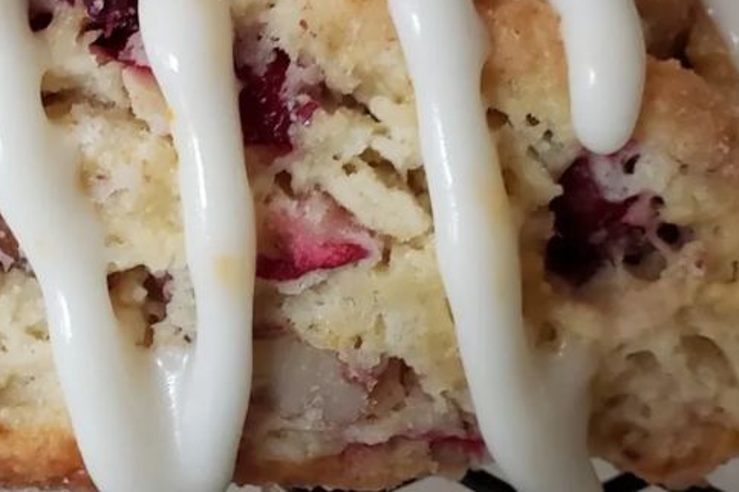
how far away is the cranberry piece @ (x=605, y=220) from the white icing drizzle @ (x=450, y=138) The cranberry piece @ (x=605, y=220) lies at a distance from the white icing drizzle @ (x=450, y=138) of about 16 mm.
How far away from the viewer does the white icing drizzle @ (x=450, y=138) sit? From the lens, the white icing drizzle @ (x=450, y=138) is about 164 mm away.
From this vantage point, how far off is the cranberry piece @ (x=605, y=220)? In this image, the depth of the cranberry piece @ (x=605, y=220) is roughly 172 mm.
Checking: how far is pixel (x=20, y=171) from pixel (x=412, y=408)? distance from pixel (x=20, y=171) to pixel (x=412, y=408) is roughly 36 mm
